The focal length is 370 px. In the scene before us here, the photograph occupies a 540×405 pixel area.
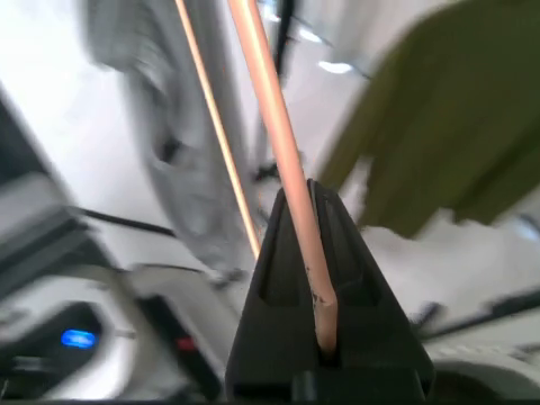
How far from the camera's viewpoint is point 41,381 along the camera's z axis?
37.8 centimetres

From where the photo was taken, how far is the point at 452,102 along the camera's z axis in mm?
506

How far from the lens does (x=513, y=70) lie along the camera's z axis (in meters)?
0.457

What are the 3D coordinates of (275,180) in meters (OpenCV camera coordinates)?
(0.018, -0.080, 1.320)

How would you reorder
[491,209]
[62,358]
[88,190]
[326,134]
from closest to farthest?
[62,358], [491,209], [88,190], [326,134]

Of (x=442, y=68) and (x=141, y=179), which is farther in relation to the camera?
(x=141, y=179)

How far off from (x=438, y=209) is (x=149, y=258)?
826 millimetres

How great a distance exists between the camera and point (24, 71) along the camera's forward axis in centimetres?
136.3

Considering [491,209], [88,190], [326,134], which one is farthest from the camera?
[326,134]

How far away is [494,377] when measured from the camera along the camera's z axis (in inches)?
34.73

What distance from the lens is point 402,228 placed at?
80.1 cm

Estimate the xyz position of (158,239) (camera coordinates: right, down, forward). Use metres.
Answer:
(-0.353, 0.115, 1.149)

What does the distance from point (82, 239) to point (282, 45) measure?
1.962ft

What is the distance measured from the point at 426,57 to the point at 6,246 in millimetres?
545

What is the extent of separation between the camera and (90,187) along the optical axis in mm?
1188

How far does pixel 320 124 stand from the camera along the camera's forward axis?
1472mm

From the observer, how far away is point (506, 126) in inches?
21.20

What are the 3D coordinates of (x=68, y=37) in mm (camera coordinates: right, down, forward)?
(-824, -673, 1477)

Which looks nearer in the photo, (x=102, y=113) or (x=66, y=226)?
(x=66, y=226)

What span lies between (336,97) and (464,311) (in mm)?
957

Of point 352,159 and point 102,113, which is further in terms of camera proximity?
point 102,113

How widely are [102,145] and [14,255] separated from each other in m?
0.941

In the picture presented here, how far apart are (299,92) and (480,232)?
89.6 centimetres
